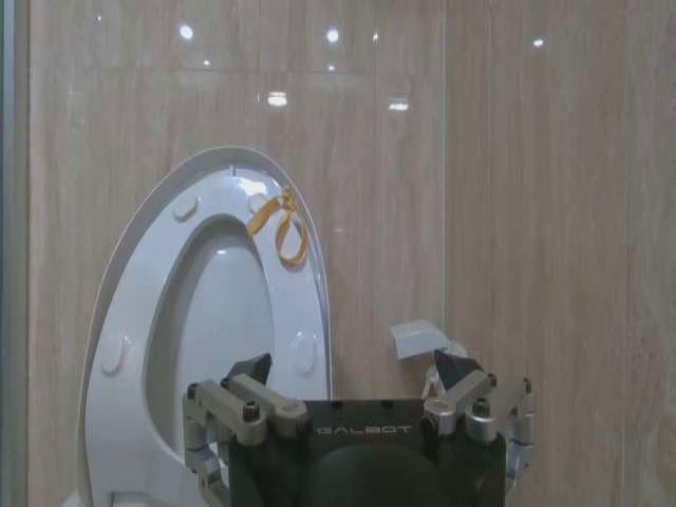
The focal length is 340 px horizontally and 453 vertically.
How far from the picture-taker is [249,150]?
63.3cm

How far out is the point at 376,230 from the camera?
0.85 metres

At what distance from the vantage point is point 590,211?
0.36m

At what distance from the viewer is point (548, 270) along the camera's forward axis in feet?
1.43

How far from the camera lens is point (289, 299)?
1.799ft

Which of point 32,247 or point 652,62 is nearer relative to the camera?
point 652,62

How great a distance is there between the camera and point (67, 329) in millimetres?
808

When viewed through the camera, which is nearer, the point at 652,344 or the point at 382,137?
the point at 652,344

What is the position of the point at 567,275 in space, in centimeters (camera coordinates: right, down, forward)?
(26.6, 1.5, 39.8)

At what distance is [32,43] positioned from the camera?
0.85m

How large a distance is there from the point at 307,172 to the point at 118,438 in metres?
0.57

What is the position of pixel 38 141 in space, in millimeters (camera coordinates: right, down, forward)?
(-766, -221, 845)

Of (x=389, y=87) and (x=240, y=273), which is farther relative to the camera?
(x=389, y=87)

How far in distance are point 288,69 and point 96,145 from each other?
508 mm

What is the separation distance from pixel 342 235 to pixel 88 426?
0.57 m

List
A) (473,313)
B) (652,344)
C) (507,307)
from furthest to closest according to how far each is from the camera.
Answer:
(473,313) > (507,307) > (652,344)

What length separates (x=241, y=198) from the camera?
1.970 ft

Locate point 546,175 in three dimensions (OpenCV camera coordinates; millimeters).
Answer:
(269, -81, 444)

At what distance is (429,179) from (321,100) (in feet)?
1.03

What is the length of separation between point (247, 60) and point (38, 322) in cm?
70.3

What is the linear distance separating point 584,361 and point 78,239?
1035 millimetres

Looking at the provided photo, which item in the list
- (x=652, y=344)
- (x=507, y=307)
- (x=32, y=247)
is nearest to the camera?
(x=652, y=344)

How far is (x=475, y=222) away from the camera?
2.232 ft
